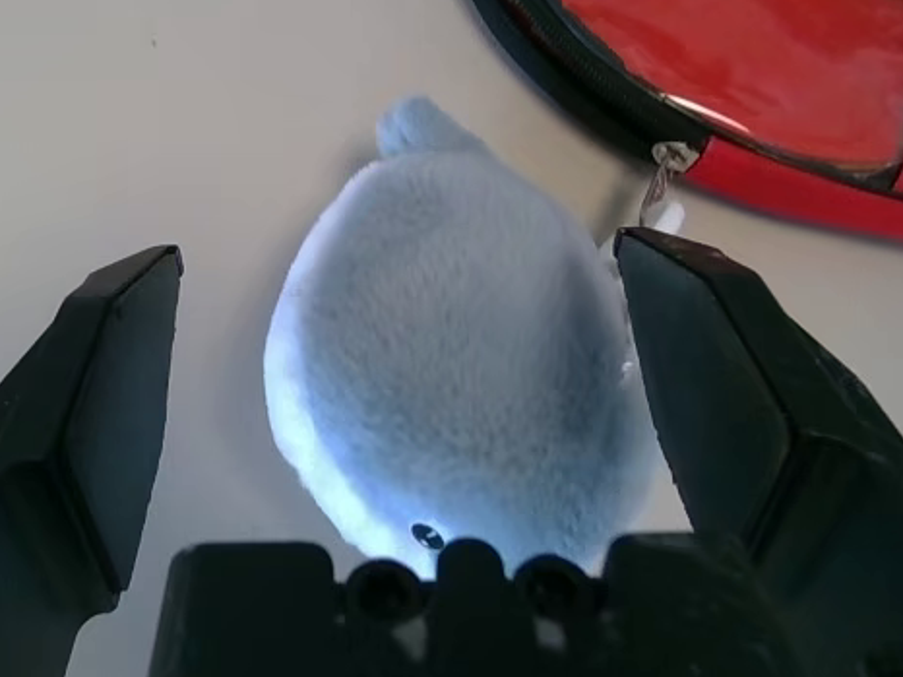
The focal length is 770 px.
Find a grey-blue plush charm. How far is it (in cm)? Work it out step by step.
Location: (454, 379)
Edges: (301, 252), (634, 512)
Size in pixels = sqrt((634 - 301)^2 + (512 - 252)^2) = 422 px
Actual size: about 7.4 cm
Distance = focal length * actual size / size in pixels = 770 * 7.4 / 422 = 13.5 cm
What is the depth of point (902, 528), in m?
0.068
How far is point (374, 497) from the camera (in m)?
0.128
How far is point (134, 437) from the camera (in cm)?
10.0
